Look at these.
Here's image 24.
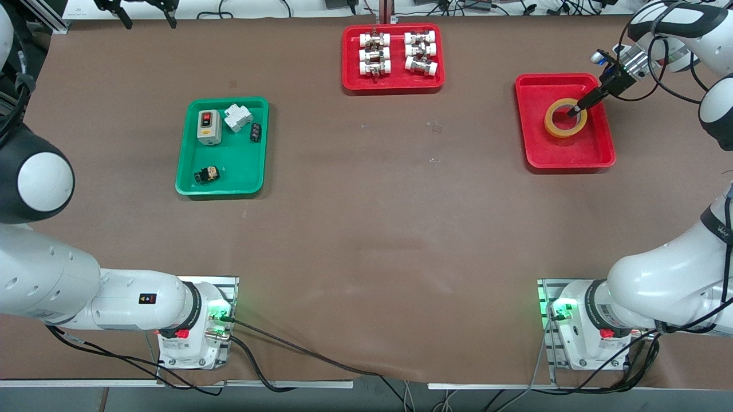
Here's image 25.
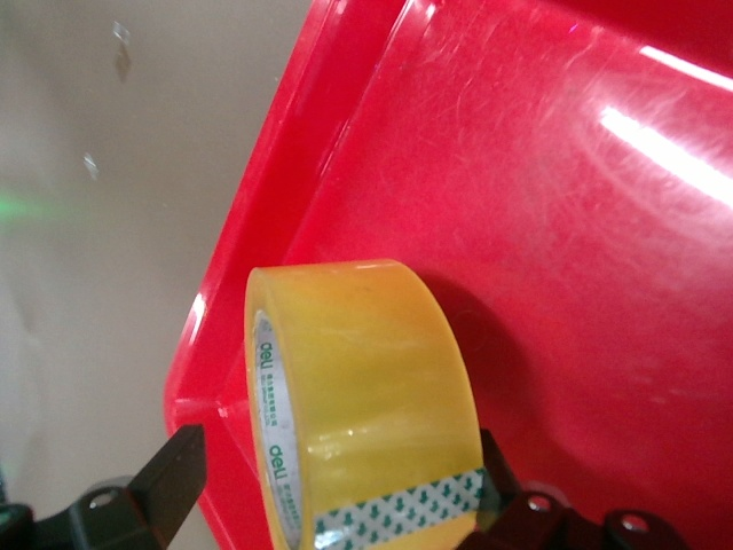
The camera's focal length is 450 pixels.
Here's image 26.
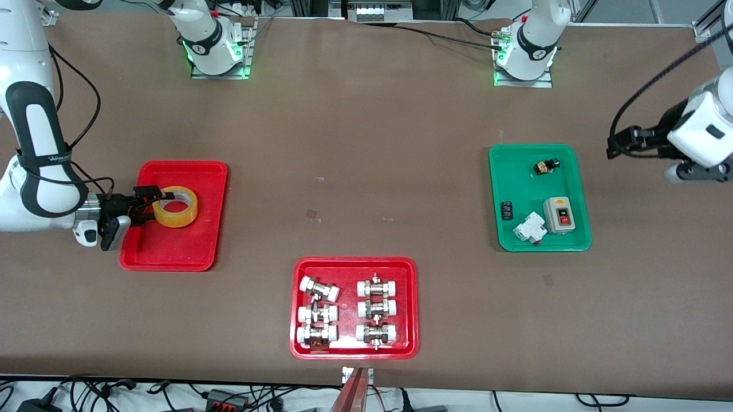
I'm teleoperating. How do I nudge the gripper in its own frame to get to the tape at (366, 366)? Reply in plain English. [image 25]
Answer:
The displacement from the fingertips to the tape at (366, 366) in the end-effector frame is 1.0 cm right, 4.0 cm up and 3.7 cm back.
